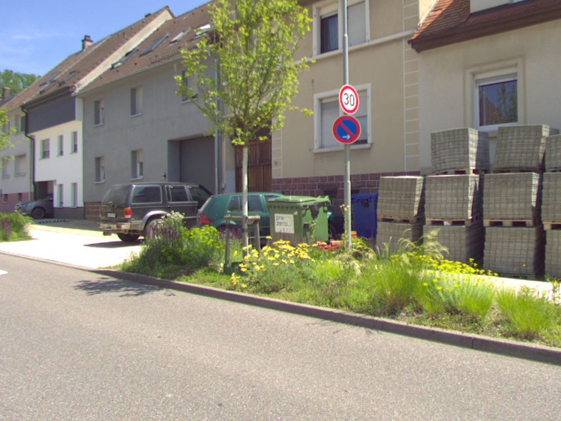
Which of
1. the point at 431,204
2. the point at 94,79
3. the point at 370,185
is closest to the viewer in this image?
the point at 431,204

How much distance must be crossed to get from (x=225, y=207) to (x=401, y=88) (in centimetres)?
554

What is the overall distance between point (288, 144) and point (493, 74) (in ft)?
22.3

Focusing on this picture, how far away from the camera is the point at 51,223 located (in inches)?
1074

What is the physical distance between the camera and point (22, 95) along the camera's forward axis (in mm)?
38540

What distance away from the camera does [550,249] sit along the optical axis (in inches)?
346

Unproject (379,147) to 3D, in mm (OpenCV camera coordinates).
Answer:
(2753, -1697, 13461)

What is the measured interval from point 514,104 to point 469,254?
4586mm

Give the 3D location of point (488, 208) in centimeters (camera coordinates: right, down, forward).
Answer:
(413, -4, 949)

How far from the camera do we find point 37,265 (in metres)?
11.6

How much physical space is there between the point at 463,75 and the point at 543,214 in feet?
17.2

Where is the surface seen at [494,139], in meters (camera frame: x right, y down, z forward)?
(4.83, -1.56, 10.74)

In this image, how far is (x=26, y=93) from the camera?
38.1m

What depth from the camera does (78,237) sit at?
748 inches

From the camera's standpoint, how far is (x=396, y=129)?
1305 cm

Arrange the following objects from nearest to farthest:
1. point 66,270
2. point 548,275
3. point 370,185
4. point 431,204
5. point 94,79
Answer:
point 548,275 → point 431,204 → point 66,270 → point 370,185 → point 94,79

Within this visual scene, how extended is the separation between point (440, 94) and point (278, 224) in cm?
518

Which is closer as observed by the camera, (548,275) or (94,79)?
(548,275)

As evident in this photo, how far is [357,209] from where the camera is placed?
1395 cm

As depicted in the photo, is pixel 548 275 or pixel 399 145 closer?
pixel 548 275

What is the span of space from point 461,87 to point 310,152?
5163 mm

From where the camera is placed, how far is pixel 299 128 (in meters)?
15.5

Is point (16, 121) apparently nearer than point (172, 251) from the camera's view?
No
